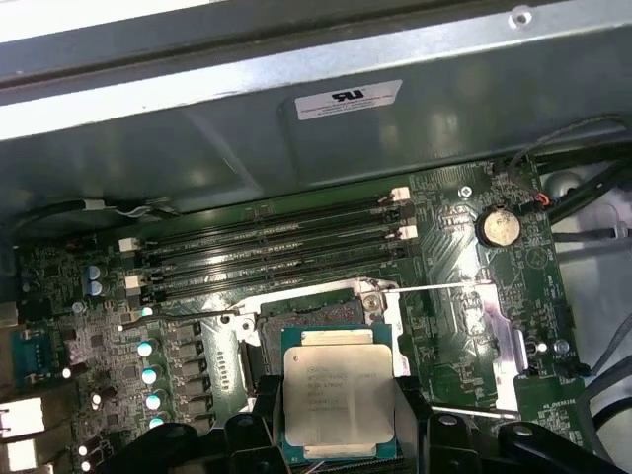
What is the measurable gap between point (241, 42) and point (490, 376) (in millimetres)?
213

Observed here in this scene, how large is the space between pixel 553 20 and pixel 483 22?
0.013m

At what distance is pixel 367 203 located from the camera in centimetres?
21.9

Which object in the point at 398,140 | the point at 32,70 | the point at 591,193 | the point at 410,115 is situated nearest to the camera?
the point at 32,70

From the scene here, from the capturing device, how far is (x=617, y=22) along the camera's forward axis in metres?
0.075

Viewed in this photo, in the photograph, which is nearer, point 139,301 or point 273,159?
point 273,159

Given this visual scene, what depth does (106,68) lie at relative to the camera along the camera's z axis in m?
0.075

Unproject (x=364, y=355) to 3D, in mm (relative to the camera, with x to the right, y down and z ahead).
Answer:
(20, 44, 153)

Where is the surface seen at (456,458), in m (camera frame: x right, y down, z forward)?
(0.033, 0.050, 0.089)

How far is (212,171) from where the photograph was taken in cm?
16.2

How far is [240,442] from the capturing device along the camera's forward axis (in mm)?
102

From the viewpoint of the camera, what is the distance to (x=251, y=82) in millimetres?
75

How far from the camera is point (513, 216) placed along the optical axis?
0.705ft

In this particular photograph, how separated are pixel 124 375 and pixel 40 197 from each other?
4.42 inches

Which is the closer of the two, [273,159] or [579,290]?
[273,159]

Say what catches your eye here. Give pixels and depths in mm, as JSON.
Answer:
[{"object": "green motherboard", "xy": [444, 248], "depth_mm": 220}, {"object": "cpu", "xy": [336, 396], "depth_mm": 152}]

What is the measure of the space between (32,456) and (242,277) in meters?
0.134

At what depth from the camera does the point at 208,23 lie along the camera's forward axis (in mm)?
74
